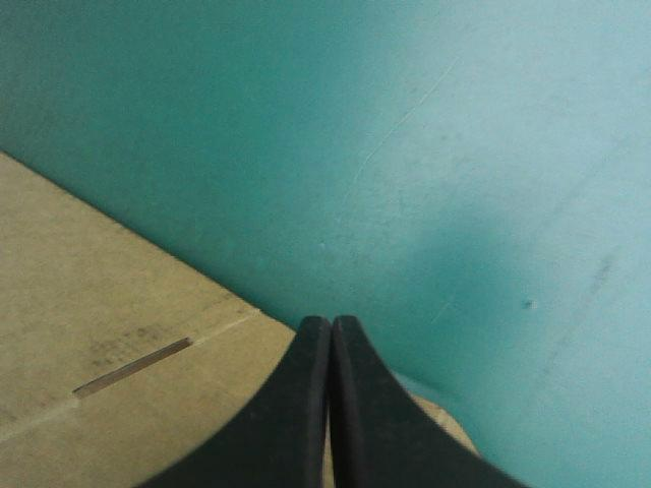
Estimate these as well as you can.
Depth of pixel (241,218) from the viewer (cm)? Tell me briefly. Roughly 27.8cm from the viewpoint.
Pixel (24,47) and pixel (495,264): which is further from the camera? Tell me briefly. Pixel (24,47) sits farther back.
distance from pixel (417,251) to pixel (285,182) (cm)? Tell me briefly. Around 7.9cm.
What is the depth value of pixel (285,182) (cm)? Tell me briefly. Approximately 27.2cm.
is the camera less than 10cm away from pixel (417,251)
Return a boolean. False
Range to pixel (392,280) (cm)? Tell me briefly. It's about 25.8cm away.
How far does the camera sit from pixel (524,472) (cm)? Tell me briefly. Approximately 24.3cm.
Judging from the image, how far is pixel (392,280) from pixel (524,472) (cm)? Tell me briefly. Straight line: 11.0cm.
